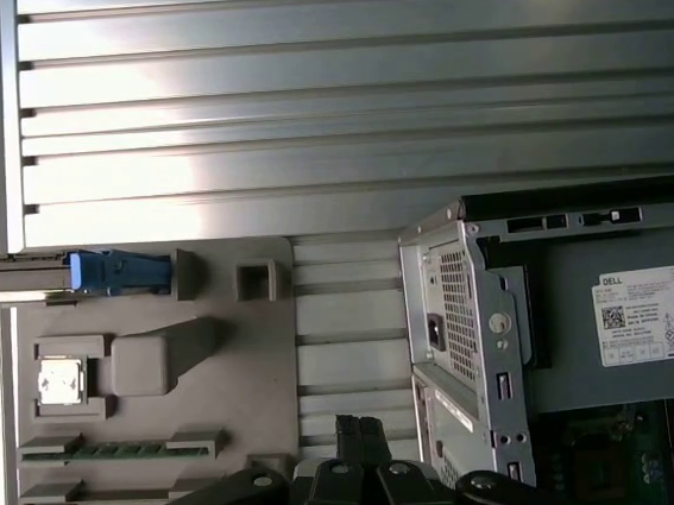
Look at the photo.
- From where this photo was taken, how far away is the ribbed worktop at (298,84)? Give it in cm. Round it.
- Maybe 38 centimeters.
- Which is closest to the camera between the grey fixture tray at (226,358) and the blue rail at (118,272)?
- I'd say the blue rail.
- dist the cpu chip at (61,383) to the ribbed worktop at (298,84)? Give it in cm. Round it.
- That's roughly 30 centimeters.
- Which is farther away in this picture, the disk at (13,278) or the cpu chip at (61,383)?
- The cpu chip, by depth.
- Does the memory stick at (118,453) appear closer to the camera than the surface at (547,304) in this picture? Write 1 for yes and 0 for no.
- 0
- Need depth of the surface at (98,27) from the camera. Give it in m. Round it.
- About 0.38 meters from the camera.
